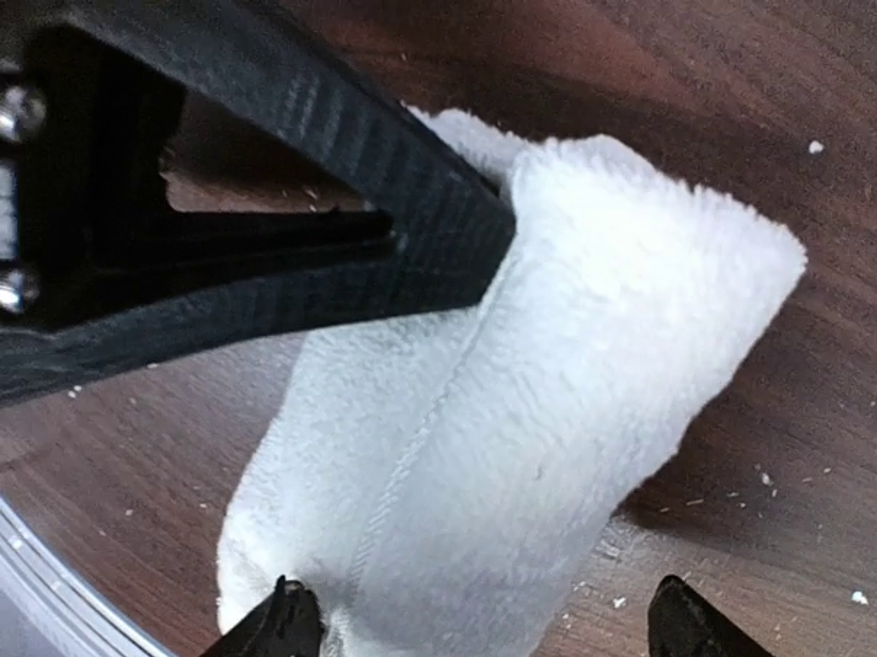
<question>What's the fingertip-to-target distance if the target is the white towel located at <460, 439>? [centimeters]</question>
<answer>It measures 4.2 centimeters.</answer>
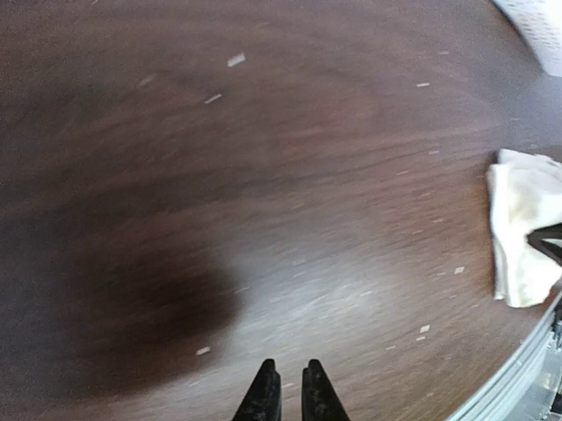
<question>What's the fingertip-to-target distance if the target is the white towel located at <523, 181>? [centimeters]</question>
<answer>It measures 22.9 centimeters.</answer>
